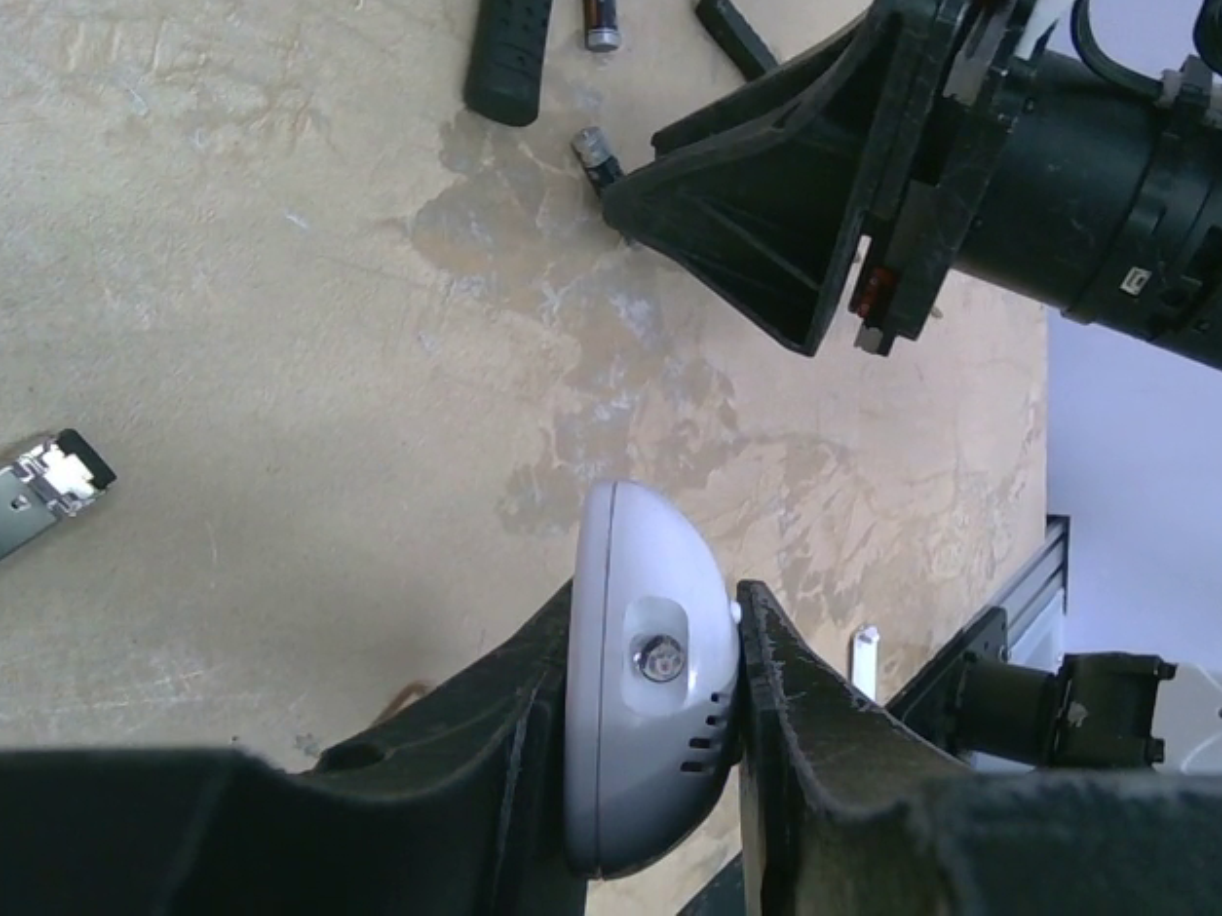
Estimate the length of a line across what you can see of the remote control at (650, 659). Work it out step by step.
Actual size ≈ 4.2 cm
Edges: (650, 490), (650, 864)
Apparent size = 864 - 490 = 374 px
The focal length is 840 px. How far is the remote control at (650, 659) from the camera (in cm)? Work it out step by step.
Distance from the camera = focal length * actual size / apparent size = 840 * 4.2 / 374 = 9.4 cm
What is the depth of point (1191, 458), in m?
0.730
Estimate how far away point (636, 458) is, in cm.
30.0
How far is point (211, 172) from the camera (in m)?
0.181
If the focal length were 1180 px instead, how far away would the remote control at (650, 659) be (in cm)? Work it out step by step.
Distance from the camera = focal length * actual size / apparent size = 1180 * 4.2 / 374 = 13.3 cm
